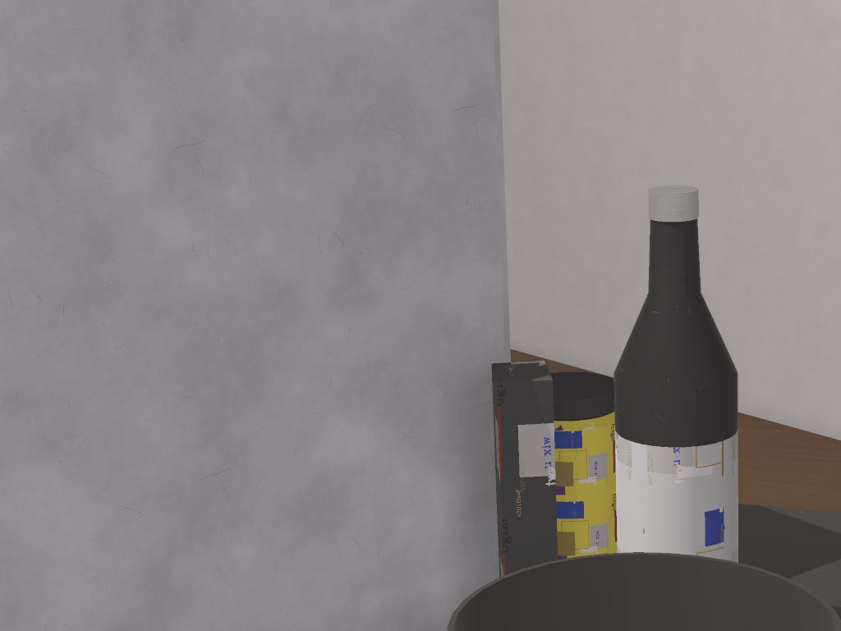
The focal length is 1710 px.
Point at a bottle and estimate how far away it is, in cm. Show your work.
Location: (676, 403)
Opposite edges: (614, 374), (737, 374)
Span in the image = 737 - 614 = 123 px
Real span ~ 7.4 cm
Depth = focal length * real span / span in the image = 1710 * 7.4 / 123 = 102.9 cm
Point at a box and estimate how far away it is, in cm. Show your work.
Location: (524, 464)
Opposite edges: (495, 469), (554, 467)
Span in the image = sqrt((554 - 495)**2 + (469 - 467)**2) = 59 px
Real span ~ 3.8 cm
Depth = focal length * real span / span in the image = 1710 * 3.8 / 59 = 110.1 cm
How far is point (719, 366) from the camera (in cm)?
103.5
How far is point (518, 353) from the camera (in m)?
4.887
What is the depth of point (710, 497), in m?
1.044
